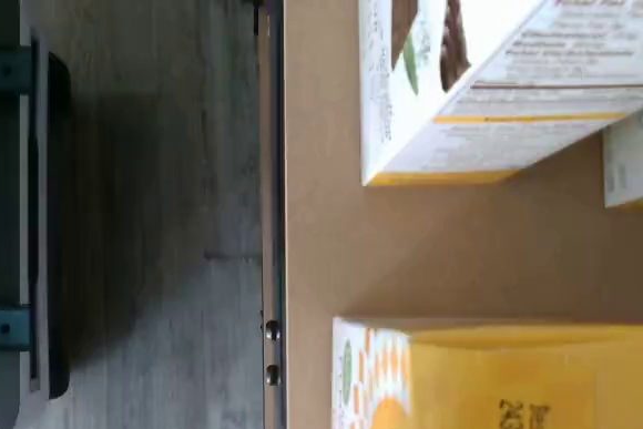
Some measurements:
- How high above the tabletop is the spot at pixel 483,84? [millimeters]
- 120 mm
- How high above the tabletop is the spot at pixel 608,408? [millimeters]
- 133 mm
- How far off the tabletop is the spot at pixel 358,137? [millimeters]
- 0 mm
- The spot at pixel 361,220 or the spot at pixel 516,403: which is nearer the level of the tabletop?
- the spot at pixel 361,220
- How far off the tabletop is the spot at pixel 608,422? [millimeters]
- 133 mm
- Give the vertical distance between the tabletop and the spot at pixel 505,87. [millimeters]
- 117 mm
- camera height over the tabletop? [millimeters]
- 253 mm
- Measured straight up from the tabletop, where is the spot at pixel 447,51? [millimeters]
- 117 mm
